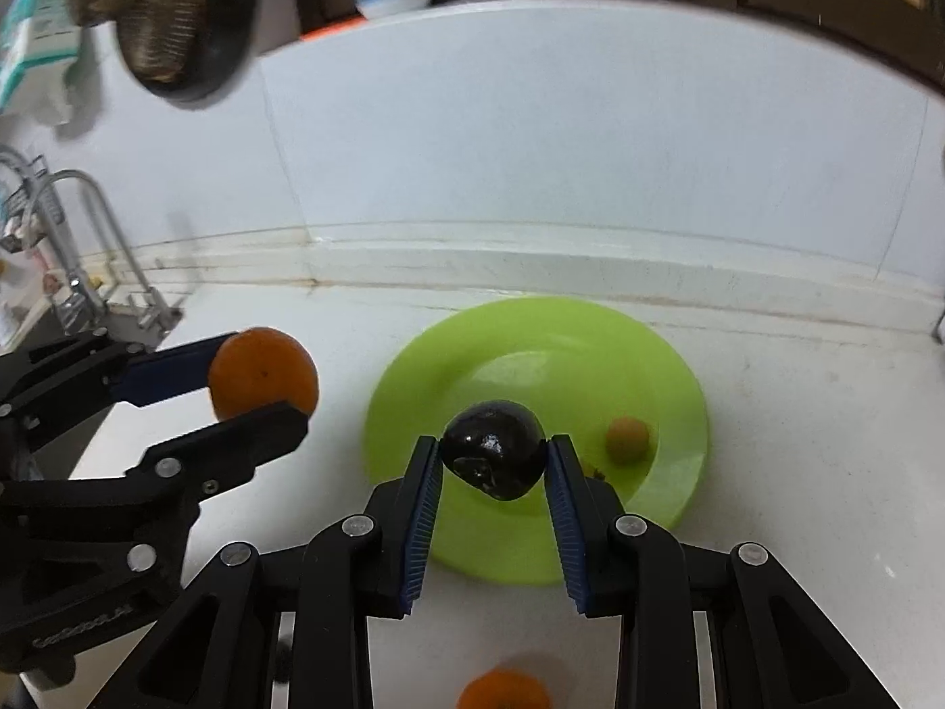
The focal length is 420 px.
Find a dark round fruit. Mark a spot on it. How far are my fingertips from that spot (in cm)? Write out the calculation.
Where the fingertips would meet: at (496, 449), depth: about 12.9 cm
Dark round fruit: at (492, 445), depth: about 10.3 cm
Ahead = object depth - fingertip depth = 10.3 - 12.9 = -2.6 cm
Right of the fingertips: about -0.1 cm
Down from the fingertips: about -0.8 cm
Total distance = sqrt(ahead^2 + right^2 + down^2) = sqrt((-2.6)^2 + (-0.1)^2 + (-0.8)^2) = 2.7 cm
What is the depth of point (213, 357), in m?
0.124
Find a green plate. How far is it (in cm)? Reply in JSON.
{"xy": [578, 362], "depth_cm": 29.2}
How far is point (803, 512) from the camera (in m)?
0.188
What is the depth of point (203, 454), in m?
0.081
